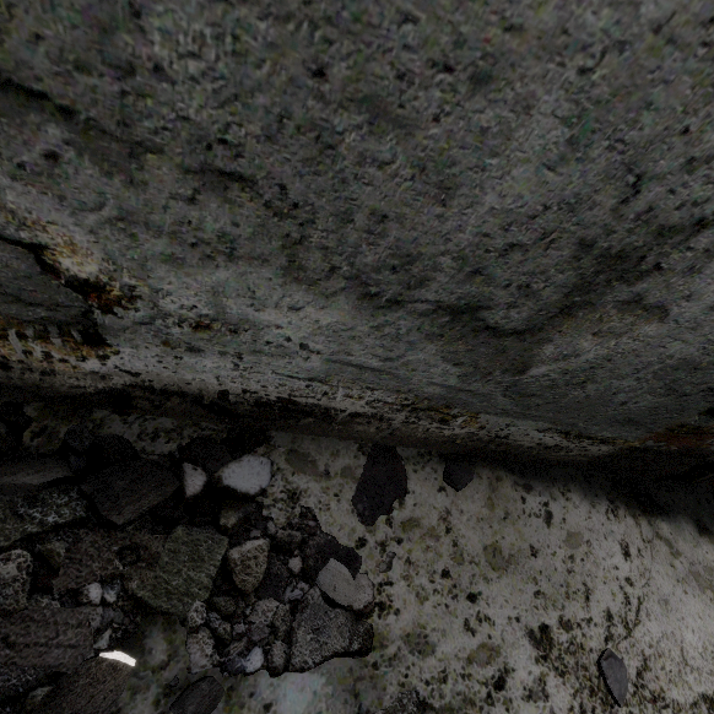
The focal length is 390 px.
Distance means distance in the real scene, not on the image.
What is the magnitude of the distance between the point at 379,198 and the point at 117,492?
1326mm

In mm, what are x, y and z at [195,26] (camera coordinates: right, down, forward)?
(-281, -579, 704)

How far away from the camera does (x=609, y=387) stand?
1.69 meters

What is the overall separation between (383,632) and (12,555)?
4.28 feet

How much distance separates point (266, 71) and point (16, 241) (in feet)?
2.64

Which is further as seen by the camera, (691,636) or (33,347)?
(691,636)

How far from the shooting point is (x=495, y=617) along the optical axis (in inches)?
69.1

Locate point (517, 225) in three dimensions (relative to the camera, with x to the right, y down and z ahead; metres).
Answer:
(0.43, -0.35, 1.03)

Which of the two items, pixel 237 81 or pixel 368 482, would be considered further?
pixel 368 482

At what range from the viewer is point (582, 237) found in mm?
1065

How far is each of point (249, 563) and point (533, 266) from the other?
4.91ft

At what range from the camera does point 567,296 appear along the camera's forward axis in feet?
4.08

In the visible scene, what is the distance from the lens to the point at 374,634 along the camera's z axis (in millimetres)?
1564

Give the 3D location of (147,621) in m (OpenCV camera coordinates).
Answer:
(-0.72, 0.92, 1.37)

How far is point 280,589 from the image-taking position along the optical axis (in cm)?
154

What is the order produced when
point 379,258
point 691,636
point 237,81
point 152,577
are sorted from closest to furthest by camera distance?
1. point 237,81
2. point 379,258
3. point 152,577
4. point 691,636

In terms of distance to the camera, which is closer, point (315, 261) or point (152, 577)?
point (315, 261)

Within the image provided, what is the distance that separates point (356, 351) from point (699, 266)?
1.10m

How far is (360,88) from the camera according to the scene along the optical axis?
2.56ft

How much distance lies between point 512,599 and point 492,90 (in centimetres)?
204

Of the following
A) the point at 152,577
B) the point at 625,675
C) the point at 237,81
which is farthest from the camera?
the point at 625,675

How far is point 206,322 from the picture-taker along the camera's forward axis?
4.28 ft

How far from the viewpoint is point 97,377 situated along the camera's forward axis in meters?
1.54
